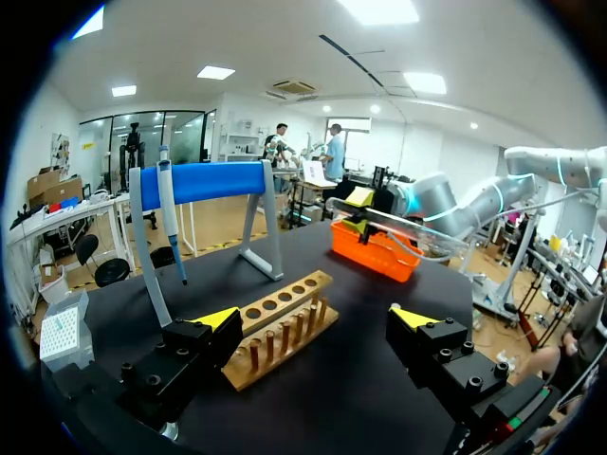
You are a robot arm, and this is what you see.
distant one of the surface at (238, 221), the surface at (329, 249):
The surface at (238, 221)
depth of the surface at (244, 348):
27 cm
which nearer the surface at (313, 207) vs the surface at (415, 152):
The surface at (313, 207)
distant one of the surface at (196, 185), the surface at (254, 120):
The surface at (254, 120)
3D dist the surface at (313, 207) to the surface at (244, 348):
273 cm
